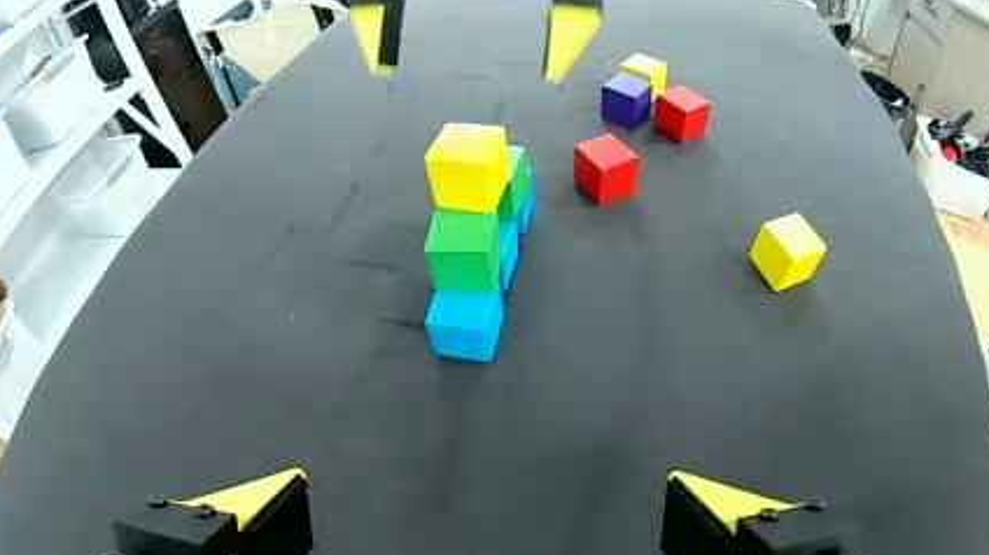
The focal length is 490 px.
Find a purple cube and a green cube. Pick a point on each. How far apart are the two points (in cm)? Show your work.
Purple cube: pixel (626, 92), depth ≈ 33.5 cm
Green cube: pixel (465, 241), depth ≈ 21.9 cm
Offset across the image ≈ 17.3 cm
Depth offset = 33.5 - 21.9 = 11.6 cm
Total distance = √(offset across the image² + depth offset²) = √(17.3² + 11.6²) = 20.8 cm
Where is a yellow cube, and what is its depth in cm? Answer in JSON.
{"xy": [784, 253], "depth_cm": 23.5}
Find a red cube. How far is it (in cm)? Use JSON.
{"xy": [605, 162], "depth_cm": 29.0}
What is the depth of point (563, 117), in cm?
37.3
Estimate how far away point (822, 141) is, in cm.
33.3
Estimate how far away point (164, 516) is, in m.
0.065
